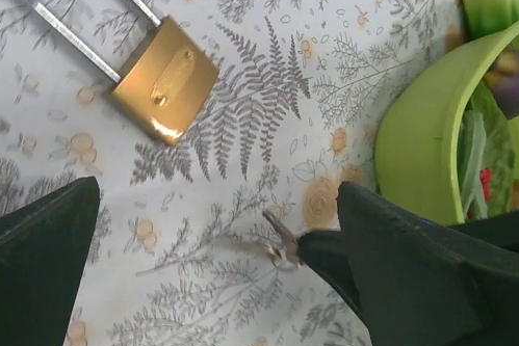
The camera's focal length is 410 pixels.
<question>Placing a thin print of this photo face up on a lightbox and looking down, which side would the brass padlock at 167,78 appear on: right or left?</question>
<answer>Left</answer>
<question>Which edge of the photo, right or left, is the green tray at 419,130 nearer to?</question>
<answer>Right</answer>
